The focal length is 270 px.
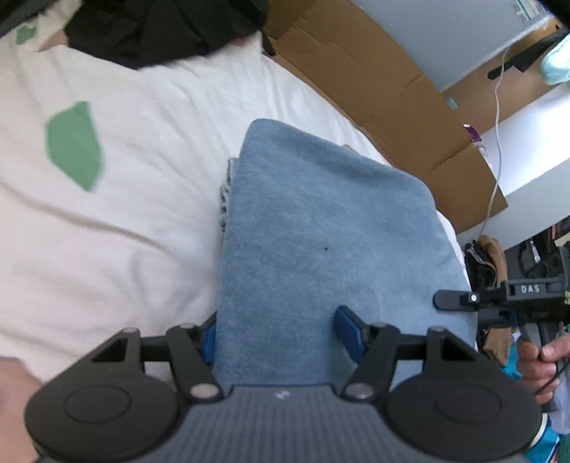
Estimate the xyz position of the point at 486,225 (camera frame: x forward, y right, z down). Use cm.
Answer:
(61.9, 60.2, -7.5)

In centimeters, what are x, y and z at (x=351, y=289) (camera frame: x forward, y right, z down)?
(16.4, 4.2, 2.4)

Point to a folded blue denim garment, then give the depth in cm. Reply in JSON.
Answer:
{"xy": [320, 232], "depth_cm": 16.8}

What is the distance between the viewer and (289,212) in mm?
161

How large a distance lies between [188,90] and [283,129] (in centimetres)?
12.7

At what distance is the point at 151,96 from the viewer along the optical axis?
0.613ft

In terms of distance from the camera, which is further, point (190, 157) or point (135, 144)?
point (190, 157)

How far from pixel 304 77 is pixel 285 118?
0.31m

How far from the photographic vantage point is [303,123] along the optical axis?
337 millimetres

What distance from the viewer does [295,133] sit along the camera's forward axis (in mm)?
183

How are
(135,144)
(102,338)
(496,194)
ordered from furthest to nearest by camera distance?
(496,194), (135,144), (102,338)

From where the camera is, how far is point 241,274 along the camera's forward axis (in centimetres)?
13.2

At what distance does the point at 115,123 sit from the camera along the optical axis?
15.6 centimetres

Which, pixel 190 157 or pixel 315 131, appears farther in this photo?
pixel 315 131

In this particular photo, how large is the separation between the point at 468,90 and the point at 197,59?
841 millimetres

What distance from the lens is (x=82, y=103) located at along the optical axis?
13.8cm

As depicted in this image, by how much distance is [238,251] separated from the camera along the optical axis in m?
0.14

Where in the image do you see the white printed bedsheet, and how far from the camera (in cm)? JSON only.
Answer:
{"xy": [106, 249], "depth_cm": 12.9}
